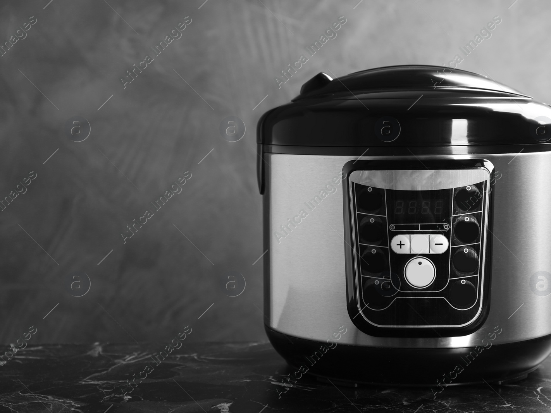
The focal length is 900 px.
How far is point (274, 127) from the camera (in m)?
0.817
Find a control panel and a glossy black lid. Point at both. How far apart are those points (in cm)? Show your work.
Control panel: pixel (418, 246), depth ≈ 77.1 cm
Glossy black lid: pixel (413, 112), depth ≈ 76.3 cm
Difference across the image ≈ 11.5 cm
Depth difference = 77.1 − 76.3 = 0.8 cm
Distance = √(difference across the image² + depth difference²) = √(11.5² + 0.8²) = 11.5 cm
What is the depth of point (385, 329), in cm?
77.9
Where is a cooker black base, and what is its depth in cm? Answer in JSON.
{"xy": [414, 363], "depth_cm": 78.1}
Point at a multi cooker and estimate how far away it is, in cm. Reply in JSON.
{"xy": [416, 227], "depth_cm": 77.0}
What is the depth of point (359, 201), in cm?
77.8
